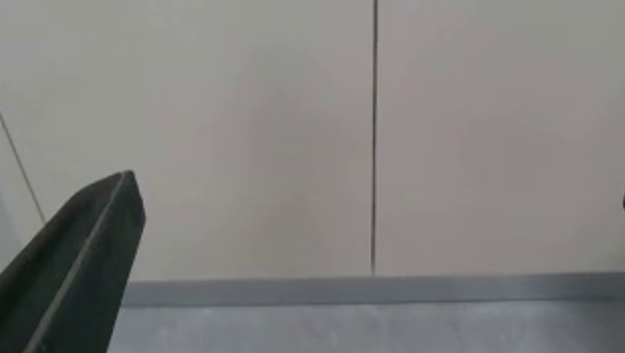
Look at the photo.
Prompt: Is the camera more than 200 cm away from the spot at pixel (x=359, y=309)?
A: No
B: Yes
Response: A

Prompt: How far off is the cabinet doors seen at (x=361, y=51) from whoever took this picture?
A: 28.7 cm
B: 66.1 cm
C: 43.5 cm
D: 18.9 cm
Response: B

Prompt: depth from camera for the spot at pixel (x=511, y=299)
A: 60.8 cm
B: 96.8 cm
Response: B

